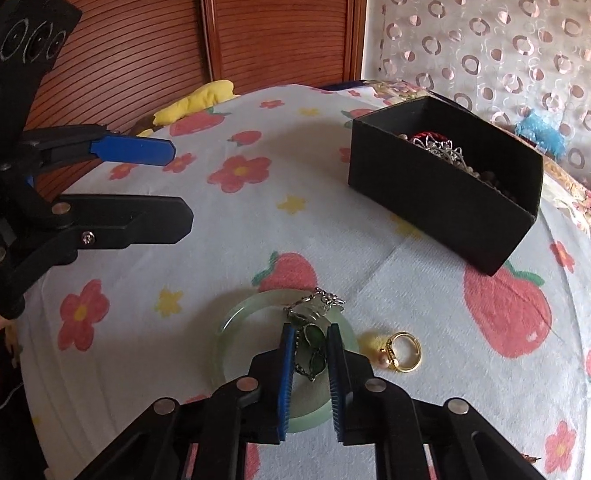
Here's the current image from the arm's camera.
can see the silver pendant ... Yes
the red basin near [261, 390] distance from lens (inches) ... Not in view
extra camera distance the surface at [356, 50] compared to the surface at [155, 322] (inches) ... 36.9
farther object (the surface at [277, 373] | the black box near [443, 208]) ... black box near [443, 208]
